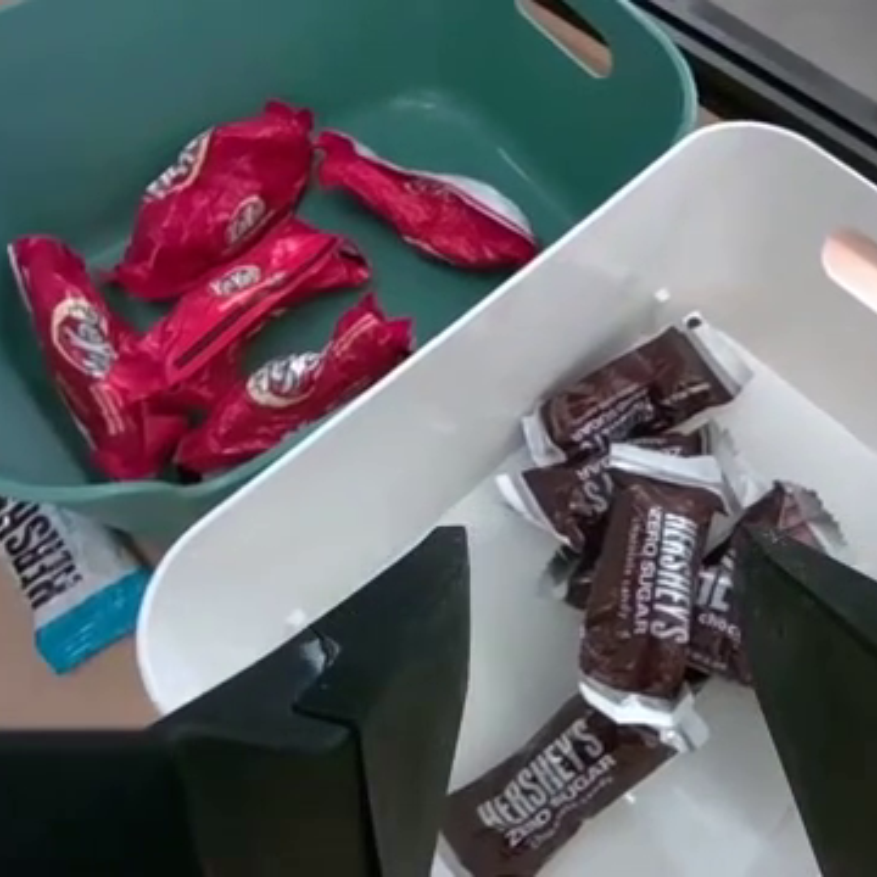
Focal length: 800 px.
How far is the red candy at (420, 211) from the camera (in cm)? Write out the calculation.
Real span ≈ 2.4 cm
Edge pixels: (410, 242), (434, 173)
Span in the image = sqrt((434 - 410)^2 + (242 - 173)^2) = 73 px
Depth = focal length * real span / span in the image = 800 * 2.4 / 73 = 26.3 cm
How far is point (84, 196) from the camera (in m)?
0.252
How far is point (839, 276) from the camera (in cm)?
22.7
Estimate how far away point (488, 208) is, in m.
0.259
